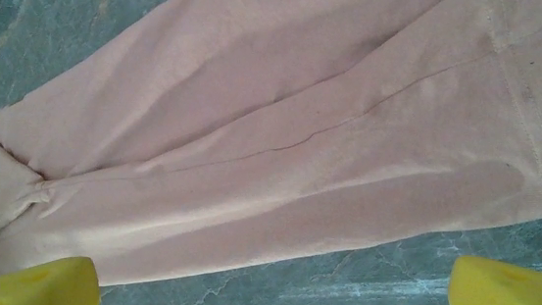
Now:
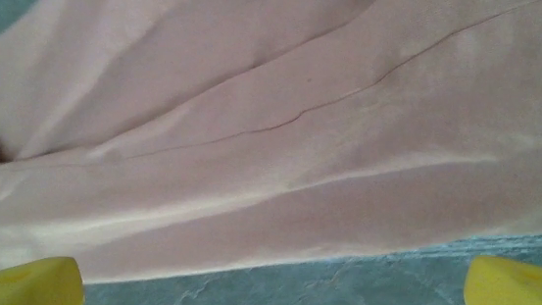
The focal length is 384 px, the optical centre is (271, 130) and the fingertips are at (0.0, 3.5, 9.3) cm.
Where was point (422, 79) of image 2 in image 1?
[398, 112]
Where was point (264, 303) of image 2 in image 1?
[276, 296]
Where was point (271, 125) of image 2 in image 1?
[289, 144]
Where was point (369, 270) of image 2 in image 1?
[362, 263]
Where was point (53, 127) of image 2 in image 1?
[106, 147]
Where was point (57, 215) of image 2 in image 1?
[102, 221]
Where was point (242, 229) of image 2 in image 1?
[261, 231]
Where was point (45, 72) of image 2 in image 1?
[104, 102]
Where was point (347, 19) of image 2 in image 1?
[345, 68]
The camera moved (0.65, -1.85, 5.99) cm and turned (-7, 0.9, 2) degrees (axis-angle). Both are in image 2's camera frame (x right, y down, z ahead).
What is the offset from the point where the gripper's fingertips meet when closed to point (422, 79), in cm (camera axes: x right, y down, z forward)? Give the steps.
Same point in image 1: (398, 112)
Lens distortion: small
Corrected for the turn = (398, 112) rotated by (7, -0.9, -2) degrees = (392, 60)
Disparity in x = 392 - 422 = -30 px
Pixels from centre = 392 - 271 = 121 px
Depth = (focal length * move right - pixels from centre * move ahead) / disparity = (384 * 0.65 - 121 * 5.99) / (-30) = (249.6 - 724.79) / (-30) = -475.19 / (-30) = 15.8 cm
Right of the camera = (x - centre x) * depth / focal length = (422 - 271) * 15.8 / 384 = 6.2 cm
Down from the camera = (y - centre y) * depth / focal length = (79 - 130) * 15.8 / 384 = -2.1 cm
Offset = (right, down, depth) - fingertips = (6.2, -2.1, 15.8) - (0.0, 3.5, 9.3) = (6.2, -5.6, 6.5) cm
Would closing now pinch that exact spot? no
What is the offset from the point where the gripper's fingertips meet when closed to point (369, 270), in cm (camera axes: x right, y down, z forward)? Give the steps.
Same point in image 1: (362, 263)
Lens distortion: small
Corrected for the turn = (362, 263) rotated by (7, -0.9, -2) degrees = (356, 209)
Disparity in y = 209 - 270 = -61 px
Pixels from centre = 209 - 130 = 79 px
Depth = (focal length * move down - pixels from centre * move ahead) / disparity = (384 * (-1.85) - 79 * 5.99) / (-61) = (-710.4 - 473.21) / (-61) = -1183.61 / (-61) = 19.4 cm
Right of the camera = (x - centre x) * depth / focal length = (369 - 271) * 19.4 / 384 = 5.0 cm
Down from the camera = (y - centre y) * depth / focal length = (270 - 130) * 19.4 / 384 = 7.1 cm
Offset = (right, down, depth) - fingertips = (5.0, 7.1, 19.4) - (0.0, 3.5, 9.3) = (5.0, 3.6, 10.1) cm
Would closing now pinch that exact spot? no
